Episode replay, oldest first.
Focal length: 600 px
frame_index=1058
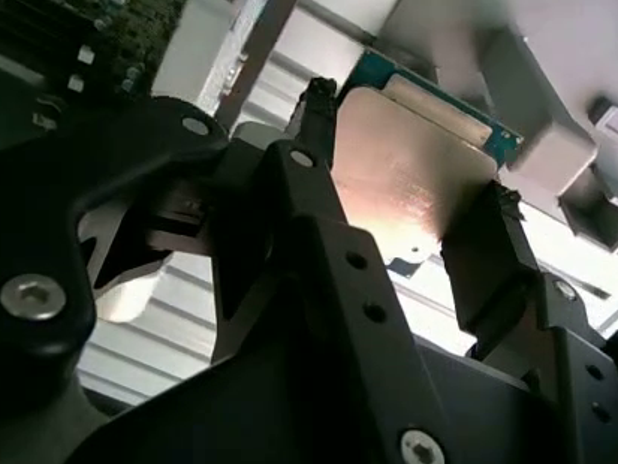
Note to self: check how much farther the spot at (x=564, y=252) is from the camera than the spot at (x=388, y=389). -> 14.6 inches.
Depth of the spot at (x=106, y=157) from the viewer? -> 3.6 inches.
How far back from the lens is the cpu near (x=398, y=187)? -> 5.8 inches.
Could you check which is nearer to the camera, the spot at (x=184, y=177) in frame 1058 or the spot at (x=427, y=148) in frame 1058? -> The spot at (x=184, y=177) in frame 1058.
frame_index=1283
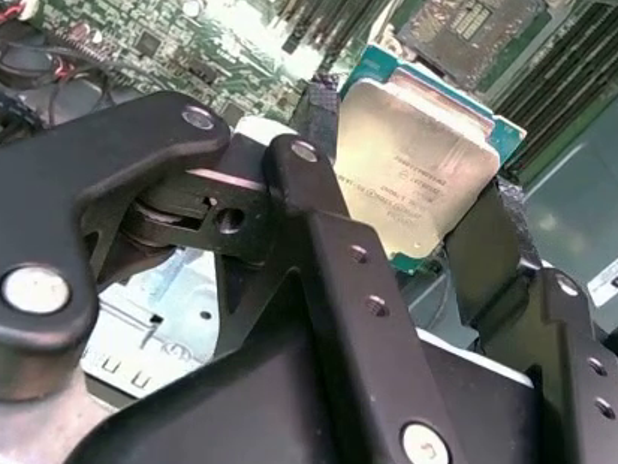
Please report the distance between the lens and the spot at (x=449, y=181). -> 5.7 inches.
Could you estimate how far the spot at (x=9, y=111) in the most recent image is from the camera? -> 11.1 inches.
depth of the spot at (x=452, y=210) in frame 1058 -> 5.9 inches.
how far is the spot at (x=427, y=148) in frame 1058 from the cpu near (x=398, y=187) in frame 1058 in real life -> 0.5 inches.
